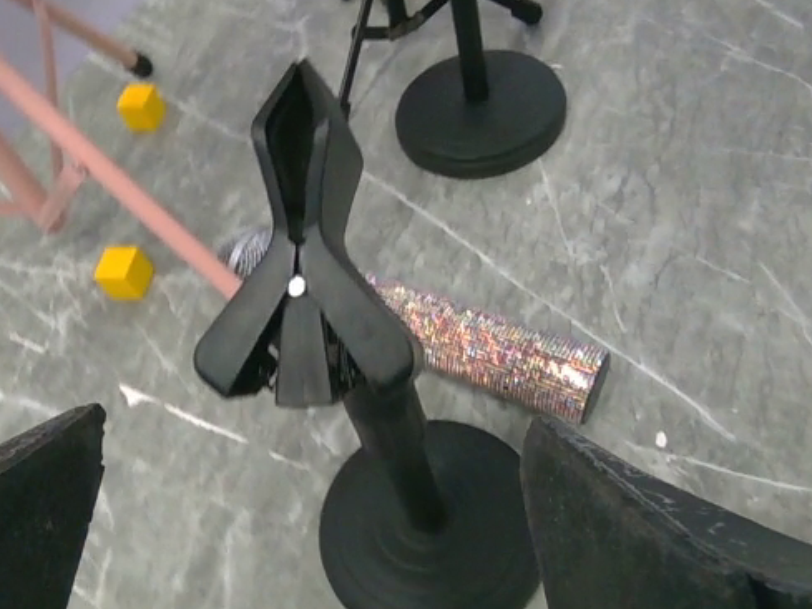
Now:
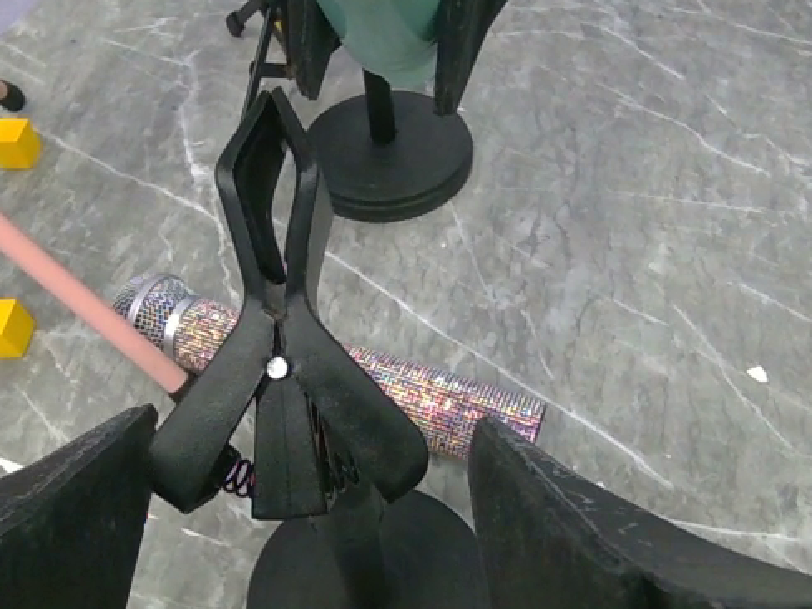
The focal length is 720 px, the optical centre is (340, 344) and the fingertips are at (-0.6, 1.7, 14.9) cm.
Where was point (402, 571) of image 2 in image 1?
[458, 500]
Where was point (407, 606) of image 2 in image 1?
[460, 530]
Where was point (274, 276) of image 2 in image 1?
[300, 212]
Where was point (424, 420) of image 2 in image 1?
[486, 363]
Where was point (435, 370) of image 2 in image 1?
[508, 320]
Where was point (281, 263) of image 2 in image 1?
[305, 201]
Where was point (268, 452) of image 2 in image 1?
[288, 355]
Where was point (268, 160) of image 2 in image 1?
[302, 117]
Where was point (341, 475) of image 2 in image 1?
[353, 378]
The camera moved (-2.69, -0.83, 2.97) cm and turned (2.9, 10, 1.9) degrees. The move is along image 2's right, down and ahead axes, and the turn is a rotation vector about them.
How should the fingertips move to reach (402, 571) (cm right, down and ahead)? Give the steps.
Same point in image 1: (458, 500)
Lens distortion: small
Corrected for the turn = (458, 500) rotated by (-2.9, -10, -1.9) degrees = (338, 534)
Parallax in x = 338 - 402 = -64 px
Pixels from centre = 338 - 340 = -2 px
Depth = (focal length × move right - pixels from centre × move ahead) / parallax = (720 × (-2.69) - (-2) × 2.97) / (-64) = (-1936.8 - (-5.94)) / (-64) = -1930.86 / (-64) = 30.2 cm
Right of the camera = (x - centre x) × depth / focal length = (402 - 340) × 30.2 / 720 = 2.6 cm
Down from the camera = (y - centre y) × depth / focal length = (571 - 344) × 30.2 / 720 = 9.5 cm
Offset = (right, down, depth) - fingertips = (2.6, 9.5, 30.2) - (-0.6, 1.7, 14.9) = (3.2, 7.8, 15.3) cm
Between the fingers? no
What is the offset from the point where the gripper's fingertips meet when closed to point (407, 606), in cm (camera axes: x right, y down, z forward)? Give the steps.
Same point in image 1: (460, 530)
Lens distortion: small
Corrected for the turn = (460, 530) rotated by (-2.9, -10, -1.9) degrees = (341, 564)
Parallax in x = 341 - 407 = -66 px
Pixels from centre = 341 - 340 = 1 px
Depth = (focal length × move right - pixels from centre × move ahead) / parallax = (720 × (-2.69) - 1 × 2.97) / (-66) = (-1936.8 - 2.97) / (-66) = -1939.77 / (-66) = 29.4 cm
Right of the camera = (x - centre x) × depth / focal length = (407 - 340) × 29.4 / 720 = 2.7 cm
Down from the camera = (y - centre y) × depth / focal length = (606 - 344) × 29.4 / 720 = 10.7 cm
Offset = (right, down, depth) - fingertips = (2.7, 10.7, 29.4) - (-0.6, 1.7, 14.9) = (3.3, 9.0, 14.5) cm
Between the fingers? no
